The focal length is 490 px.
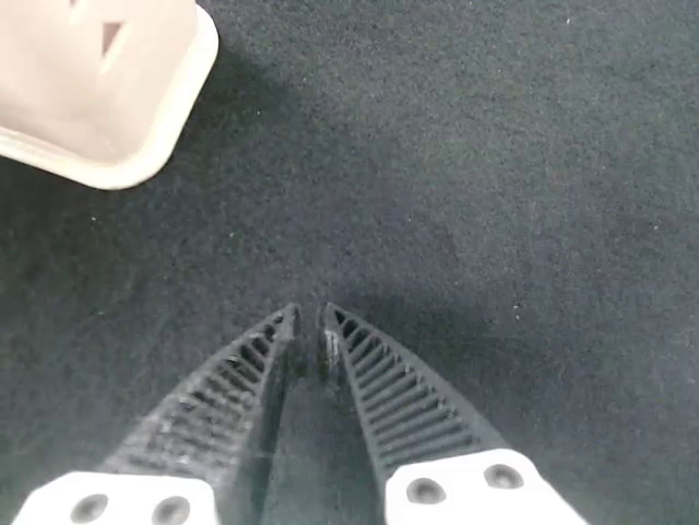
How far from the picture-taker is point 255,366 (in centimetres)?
10.6

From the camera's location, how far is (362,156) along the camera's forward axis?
0.151 metres

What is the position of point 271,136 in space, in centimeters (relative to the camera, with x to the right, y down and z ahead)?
(-2.2, -3.6, 15.1)

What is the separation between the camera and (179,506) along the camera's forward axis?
0.240 feet

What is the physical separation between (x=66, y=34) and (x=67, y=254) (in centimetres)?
6.5

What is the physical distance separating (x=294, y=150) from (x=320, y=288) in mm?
43

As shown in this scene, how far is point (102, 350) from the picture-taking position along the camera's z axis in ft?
0.437

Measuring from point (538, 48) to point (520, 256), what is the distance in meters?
0.072

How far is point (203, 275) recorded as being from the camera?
140 mm

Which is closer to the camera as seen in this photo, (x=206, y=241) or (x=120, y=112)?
(x=120, y=112)

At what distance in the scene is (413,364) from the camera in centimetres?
10.3

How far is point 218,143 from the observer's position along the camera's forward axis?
0.149m

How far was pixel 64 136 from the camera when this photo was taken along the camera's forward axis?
119 mm

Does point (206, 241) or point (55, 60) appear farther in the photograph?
point (206, 241)

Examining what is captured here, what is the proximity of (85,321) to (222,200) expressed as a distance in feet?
0.161

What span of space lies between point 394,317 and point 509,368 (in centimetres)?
3.4

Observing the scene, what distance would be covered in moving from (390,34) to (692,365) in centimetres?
13.4

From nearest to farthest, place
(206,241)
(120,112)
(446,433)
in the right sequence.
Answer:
(446,433)
(120,112)
(206,241)

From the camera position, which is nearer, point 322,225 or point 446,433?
point 446,433

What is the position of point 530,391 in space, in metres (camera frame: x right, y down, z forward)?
(0.051, 0.037, 0.136)

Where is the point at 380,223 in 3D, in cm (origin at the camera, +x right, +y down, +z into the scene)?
(1.1, -0.9, 14.6)

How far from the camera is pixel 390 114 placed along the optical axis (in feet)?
0.508

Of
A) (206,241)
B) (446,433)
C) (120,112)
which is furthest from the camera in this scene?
(206,241)
